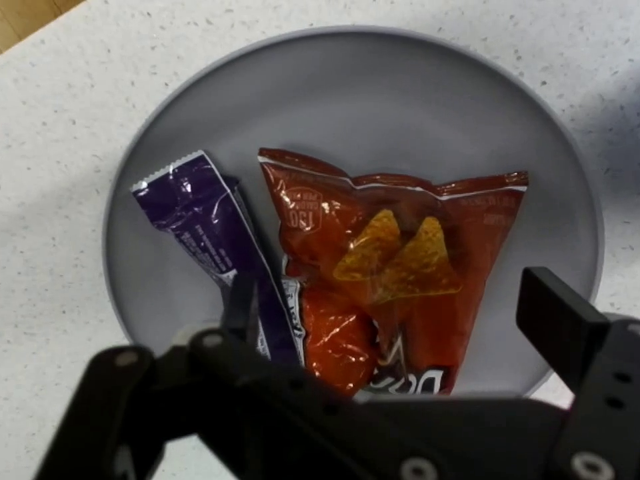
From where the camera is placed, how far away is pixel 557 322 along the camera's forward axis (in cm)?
14.1

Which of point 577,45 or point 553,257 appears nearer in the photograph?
point 577,45

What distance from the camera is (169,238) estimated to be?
0.885ft

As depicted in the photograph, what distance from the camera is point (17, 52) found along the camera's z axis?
23.1cm

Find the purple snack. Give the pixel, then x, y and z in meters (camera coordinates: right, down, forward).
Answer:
(207, 226), at (-0.056, -0.007, 0.236)

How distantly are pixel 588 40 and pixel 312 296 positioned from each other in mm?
171

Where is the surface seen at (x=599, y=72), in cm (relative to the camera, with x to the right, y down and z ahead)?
(12.8, -7.7, 22.9)

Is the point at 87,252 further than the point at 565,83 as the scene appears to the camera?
Yes

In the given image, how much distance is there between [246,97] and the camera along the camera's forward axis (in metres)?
0.232

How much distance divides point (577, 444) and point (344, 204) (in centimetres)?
14.9

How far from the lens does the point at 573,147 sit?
0.230m

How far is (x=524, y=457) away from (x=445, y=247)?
0.480 ft

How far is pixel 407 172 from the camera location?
0.250 metres

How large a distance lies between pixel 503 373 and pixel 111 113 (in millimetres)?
267

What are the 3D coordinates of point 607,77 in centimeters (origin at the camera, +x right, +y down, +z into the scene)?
(13.2, -7.5, 23.0)

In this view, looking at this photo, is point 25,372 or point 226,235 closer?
point 226,235

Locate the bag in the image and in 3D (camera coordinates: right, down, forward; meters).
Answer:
(359, 253), at (0.016, 0.006, 0.209)

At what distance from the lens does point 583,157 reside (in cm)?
23.1

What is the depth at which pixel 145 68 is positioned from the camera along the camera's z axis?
0.764 feet
